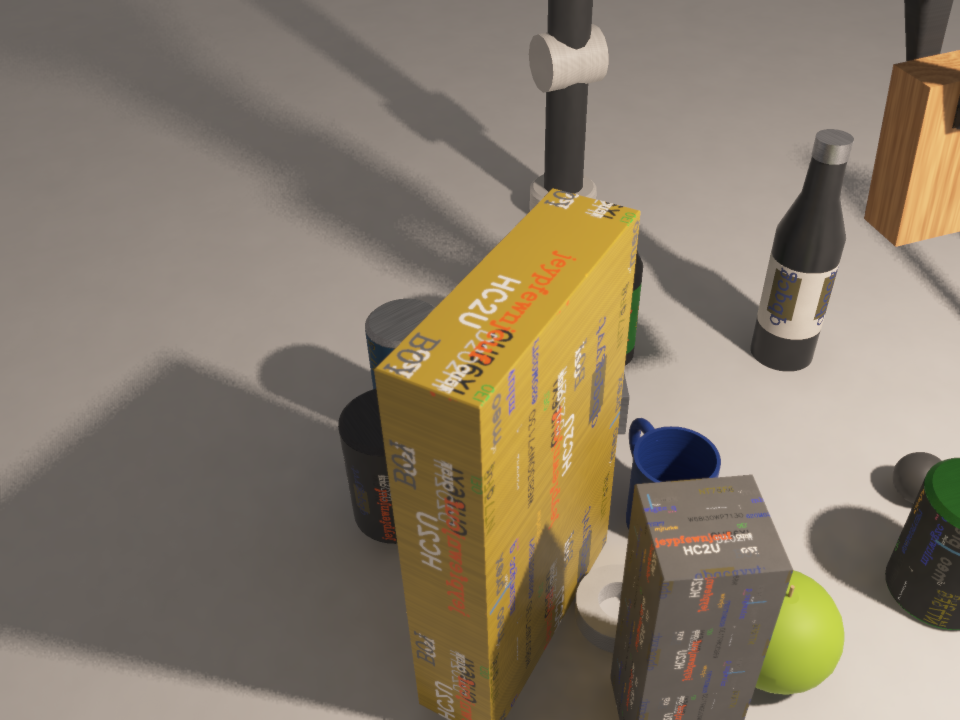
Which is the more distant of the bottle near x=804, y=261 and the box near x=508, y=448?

bottle

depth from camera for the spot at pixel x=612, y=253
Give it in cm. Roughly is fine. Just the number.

50

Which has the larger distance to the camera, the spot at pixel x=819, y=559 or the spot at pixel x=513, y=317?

spot at pixel x=819, y=559

